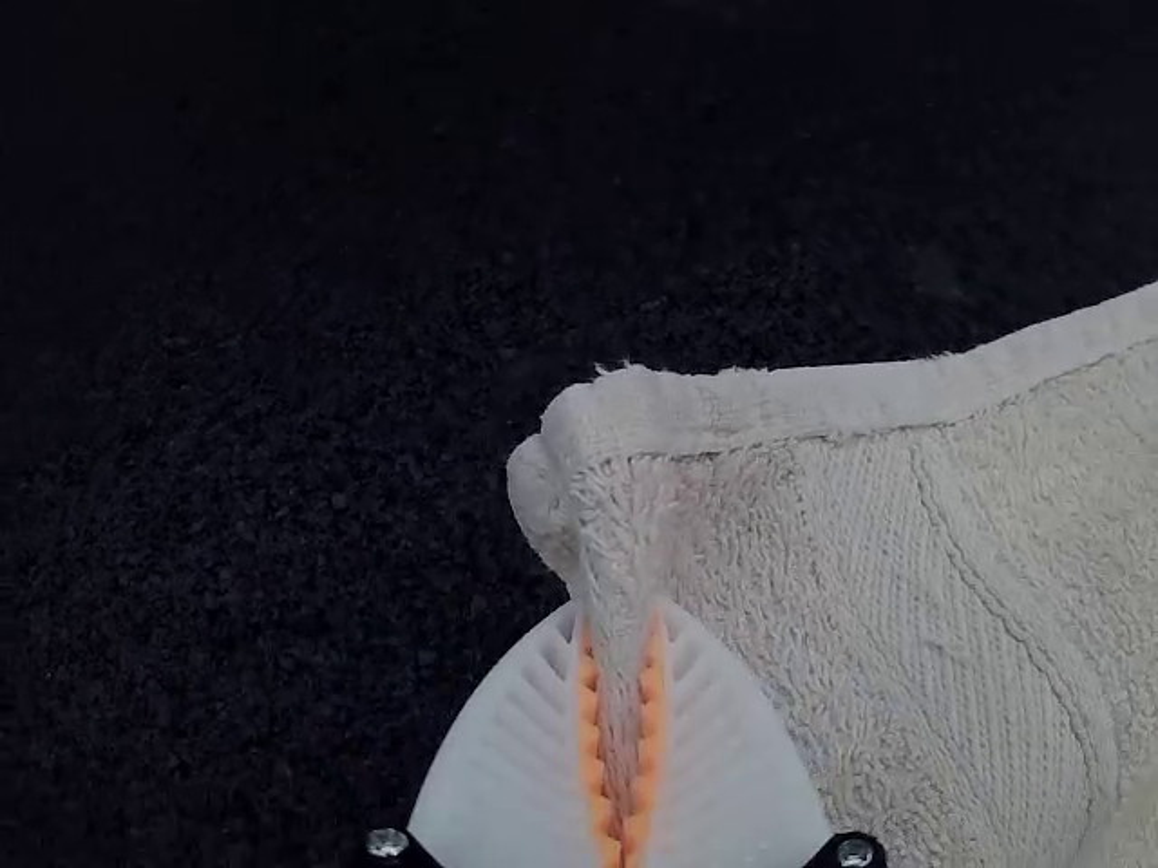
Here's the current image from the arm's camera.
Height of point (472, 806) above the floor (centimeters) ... 3.5
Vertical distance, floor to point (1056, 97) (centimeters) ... 0.0
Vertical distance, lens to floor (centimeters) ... 14.1
